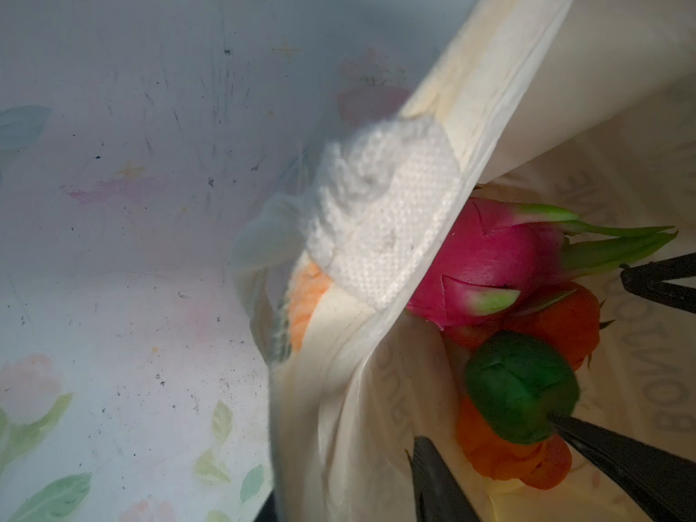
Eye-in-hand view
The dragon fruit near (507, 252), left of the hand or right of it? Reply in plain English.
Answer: The lateral correction needed for the dragon fruit near (507, 252) is to the right.
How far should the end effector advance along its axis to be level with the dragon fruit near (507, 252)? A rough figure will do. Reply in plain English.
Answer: Measured along the approach axis, the fingertips are short of the dragon fruit near (507, 252) by 85 millimetres.
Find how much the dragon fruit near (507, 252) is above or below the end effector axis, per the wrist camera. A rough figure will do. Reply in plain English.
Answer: According to the wrist camera, the dragon fruit near (507, 252) sits relative to the claw's center line at 27 millimetres up.
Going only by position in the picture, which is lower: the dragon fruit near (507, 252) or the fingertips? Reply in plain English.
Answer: In the picture, the fingertips appear lower than the dragon fruit near (507, 252).
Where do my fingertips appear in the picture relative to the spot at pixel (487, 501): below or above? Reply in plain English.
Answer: The fingertips appear above the spot at pixel (487, 501) in the picture.
